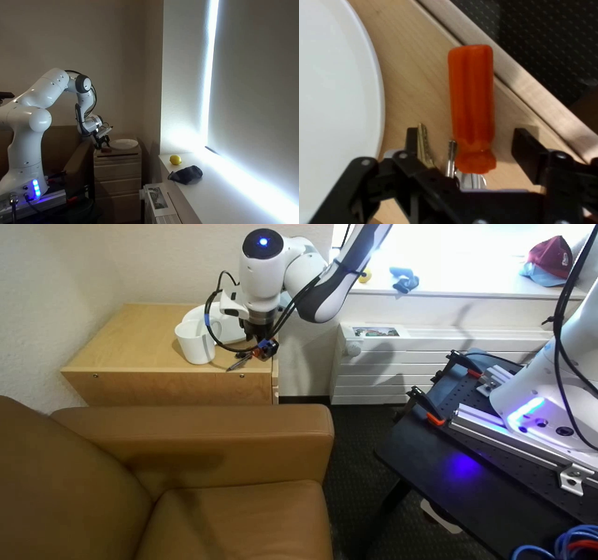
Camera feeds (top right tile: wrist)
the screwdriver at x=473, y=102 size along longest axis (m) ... 0.089
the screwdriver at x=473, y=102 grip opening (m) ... 0.030
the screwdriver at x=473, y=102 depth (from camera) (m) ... 0.155
